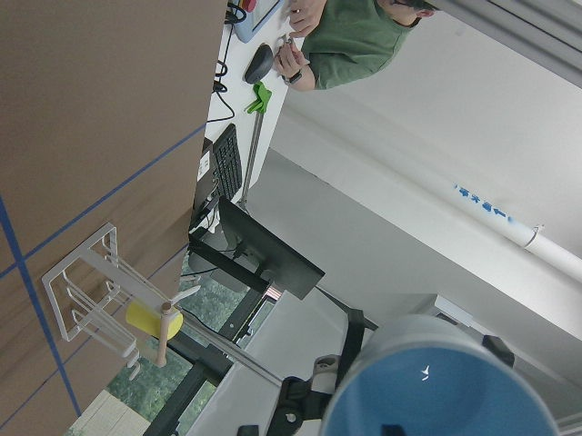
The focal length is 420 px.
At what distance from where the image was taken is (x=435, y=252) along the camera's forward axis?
92.86 inches

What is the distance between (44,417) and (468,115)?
247.4cm

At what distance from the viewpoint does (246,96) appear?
1.194 metres

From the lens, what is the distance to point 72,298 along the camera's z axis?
686mm

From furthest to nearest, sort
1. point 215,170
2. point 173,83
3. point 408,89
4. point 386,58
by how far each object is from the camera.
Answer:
point 408,89, point 386,58, point 215,170, point 173,83

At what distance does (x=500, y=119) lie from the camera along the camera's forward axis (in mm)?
2421

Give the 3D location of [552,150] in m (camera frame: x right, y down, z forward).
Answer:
(1.480, -0.398, 2.391)

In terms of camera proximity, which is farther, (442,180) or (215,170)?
(442,180)

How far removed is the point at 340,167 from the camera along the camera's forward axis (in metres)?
2.520

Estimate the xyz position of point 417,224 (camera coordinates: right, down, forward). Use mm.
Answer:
(723, 25, 2420)

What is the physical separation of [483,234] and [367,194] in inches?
29.11

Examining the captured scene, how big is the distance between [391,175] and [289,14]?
5.341ft

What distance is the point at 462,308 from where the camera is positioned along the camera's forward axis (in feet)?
8.297

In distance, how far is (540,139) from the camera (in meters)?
2.382

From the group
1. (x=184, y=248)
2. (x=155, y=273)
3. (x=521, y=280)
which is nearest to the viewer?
(x=155, y=273)

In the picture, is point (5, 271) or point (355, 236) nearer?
point (5, 271)

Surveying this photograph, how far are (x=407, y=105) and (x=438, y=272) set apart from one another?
104.7 cm

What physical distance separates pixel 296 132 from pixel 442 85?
89.5 cm

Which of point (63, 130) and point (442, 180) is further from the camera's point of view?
point (442, 180)

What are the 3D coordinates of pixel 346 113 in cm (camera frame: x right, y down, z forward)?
(35.9, -69.6, 273.7)

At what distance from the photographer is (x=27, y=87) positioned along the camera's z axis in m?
0.398

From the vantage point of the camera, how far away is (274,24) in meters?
1.079

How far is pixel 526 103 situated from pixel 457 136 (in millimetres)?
419
